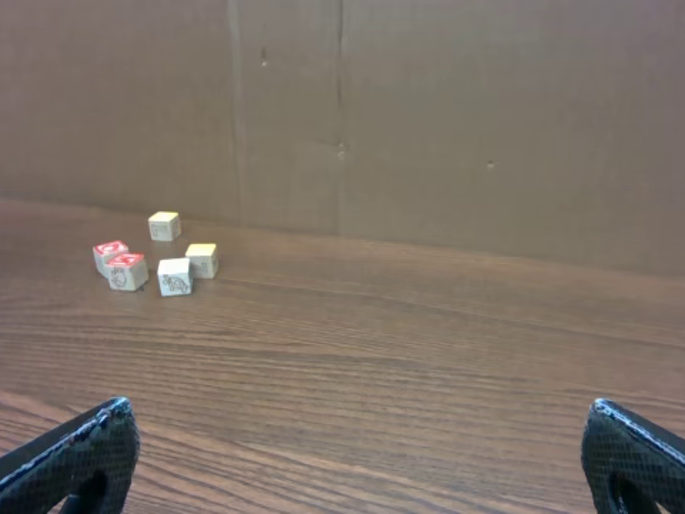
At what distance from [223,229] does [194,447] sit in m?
0.396

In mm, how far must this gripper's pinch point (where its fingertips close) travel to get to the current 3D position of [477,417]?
282

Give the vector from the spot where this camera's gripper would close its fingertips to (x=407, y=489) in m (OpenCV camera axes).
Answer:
(0.038, 0.112, 0.196)

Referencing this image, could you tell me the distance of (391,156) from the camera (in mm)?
593

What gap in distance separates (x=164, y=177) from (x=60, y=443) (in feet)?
2.233

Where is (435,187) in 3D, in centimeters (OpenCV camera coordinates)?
(12.1, -9.0, 59.5)

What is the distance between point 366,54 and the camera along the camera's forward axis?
0.551m

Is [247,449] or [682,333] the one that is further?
[682,333]

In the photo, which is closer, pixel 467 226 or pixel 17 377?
pixel 17 377

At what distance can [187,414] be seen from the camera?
34.7 centimetres

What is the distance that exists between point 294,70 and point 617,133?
39.0 cm

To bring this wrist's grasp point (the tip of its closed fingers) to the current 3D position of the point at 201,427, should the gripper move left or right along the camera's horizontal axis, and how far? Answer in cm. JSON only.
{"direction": "left", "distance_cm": 10.4}

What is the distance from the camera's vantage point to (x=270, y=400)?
0.359m

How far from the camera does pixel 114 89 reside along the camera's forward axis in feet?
2.177

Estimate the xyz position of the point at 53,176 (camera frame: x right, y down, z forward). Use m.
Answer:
(-0.473, -0.132, 0.767)

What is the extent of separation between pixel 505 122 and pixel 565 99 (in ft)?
0.224

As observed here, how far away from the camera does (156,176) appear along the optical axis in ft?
2.307

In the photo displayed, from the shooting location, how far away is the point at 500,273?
0.555 meters

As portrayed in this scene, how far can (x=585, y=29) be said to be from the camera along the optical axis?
18.99 inches

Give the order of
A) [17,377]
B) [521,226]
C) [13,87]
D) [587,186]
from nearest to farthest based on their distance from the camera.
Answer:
[17,377] → [587,186] → [521,226] → [13,87]

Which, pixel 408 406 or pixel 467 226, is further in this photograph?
pixel 467 226

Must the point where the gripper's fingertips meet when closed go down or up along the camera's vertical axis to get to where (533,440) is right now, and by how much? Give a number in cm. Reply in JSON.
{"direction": "down", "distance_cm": 9.7}

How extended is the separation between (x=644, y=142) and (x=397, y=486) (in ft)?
1.538

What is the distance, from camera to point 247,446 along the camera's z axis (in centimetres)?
32.1

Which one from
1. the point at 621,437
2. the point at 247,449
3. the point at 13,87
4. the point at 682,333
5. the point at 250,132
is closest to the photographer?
the point at 621,437

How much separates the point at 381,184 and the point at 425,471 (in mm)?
389

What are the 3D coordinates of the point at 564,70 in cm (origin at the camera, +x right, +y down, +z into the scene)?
(24.7, -20.8, 50.4)
